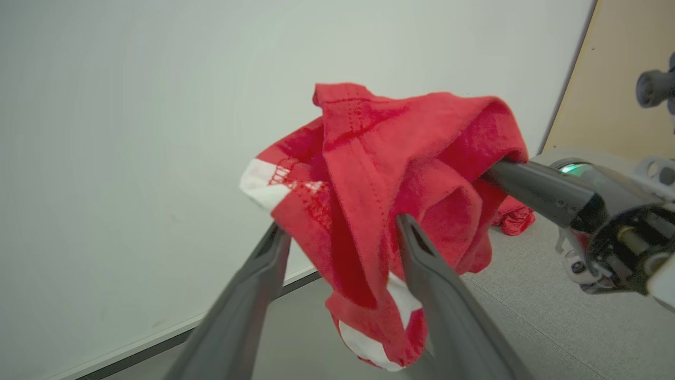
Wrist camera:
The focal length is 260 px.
From this vantage point, how far off is pixel 561,14 in mm? Return JSON.
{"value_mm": 1024}
From the camera, how far is pixel 109,240 in mm? Return JSON.
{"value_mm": 502}
What is the depth value of pixel 563,202 in mm? Return JSON.
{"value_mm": 147}
Determine whether pixel 235,123 is located at a distance greater than 1000 mm from the camera. Return JSON.
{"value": false}
